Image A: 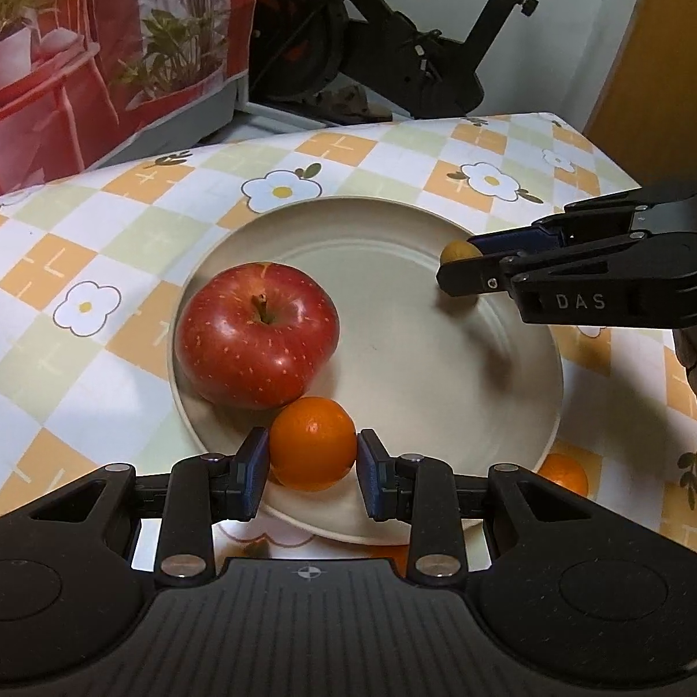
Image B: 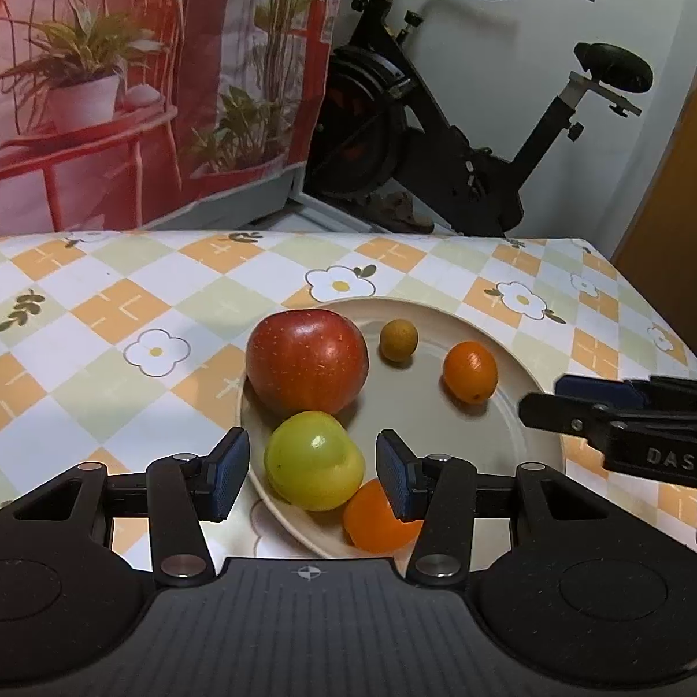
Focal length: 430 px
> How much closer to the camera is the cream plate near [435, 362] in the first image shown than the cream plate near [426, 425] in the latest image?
3.4 centimetres
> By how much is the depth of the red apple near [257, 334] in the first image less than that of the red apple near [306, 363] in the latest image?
4.7 centimetres
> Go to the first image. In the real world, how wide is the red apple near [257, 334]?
5.8 centimetres
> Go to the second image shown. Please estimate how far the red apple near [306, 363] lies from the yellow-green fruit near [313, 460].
4.8 centimetres
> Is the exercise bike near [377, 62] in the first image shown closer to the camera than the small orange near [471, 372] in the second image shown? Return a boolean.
false
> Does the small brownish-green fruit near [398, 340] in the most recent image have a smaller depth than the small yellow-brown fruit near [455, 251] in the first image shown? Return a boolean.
false
